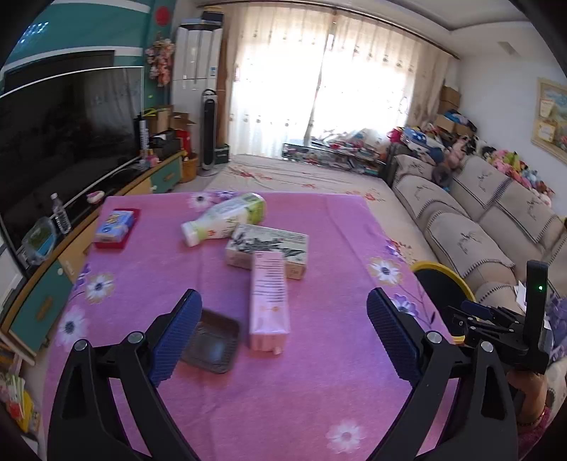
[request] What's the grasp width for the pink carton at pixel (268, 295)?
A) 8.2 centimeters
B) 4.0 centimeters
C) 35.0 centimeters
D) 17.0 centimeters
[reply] B
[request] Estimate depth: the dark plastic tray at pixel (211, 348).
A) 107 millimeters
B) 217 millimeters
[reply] B
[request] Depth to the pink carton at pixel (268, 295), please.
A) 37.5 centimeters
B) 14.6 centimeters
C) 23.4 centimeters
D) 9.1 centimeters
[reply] C
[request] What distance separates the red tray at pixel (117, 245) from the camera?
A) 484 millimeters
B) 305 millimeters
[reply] B
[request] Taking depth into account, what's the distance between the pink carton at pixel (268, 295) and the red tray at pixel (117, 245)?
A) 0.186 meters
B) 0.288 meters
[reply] B
